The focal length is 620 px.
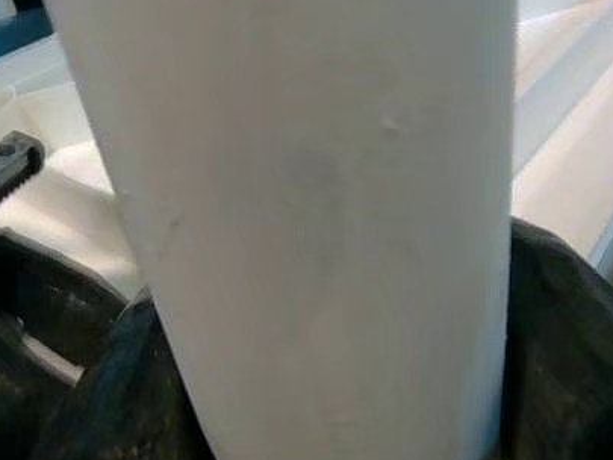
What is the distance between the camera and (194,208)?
53 mm

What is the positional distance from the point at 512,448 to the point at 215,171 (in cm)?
4.4

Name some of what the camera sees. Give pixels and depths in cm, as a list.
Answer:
- leg (297, 186): 5.1 cm

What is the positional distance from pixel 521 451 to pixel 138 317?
0.043 metres

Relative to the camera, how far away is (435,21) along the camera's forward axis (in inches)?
1.98

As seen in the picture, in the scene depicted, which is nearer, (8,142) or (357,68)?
(357,68)

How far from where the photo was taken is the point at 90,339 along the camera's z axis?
0.144 meters

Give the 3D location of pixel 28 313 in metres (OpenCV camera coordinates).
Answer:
(-0.067, 0.020, 0.146)

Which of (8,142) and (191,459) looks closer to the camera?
(191,459)

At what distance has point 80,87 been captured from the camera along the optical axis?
55 mm

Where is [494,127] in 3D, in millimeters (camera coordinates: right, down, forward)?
(17, -9, 56)

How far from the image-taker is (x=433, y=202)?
2.13 inches

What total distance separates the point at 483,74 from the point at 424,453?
0.120 feet

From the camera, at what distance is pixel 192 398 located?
6.2cm

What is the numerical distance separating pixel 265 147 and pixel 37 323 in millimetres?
118

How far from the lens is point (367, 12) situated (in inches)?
1.91

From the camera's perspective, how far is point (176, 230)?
2.15 inches
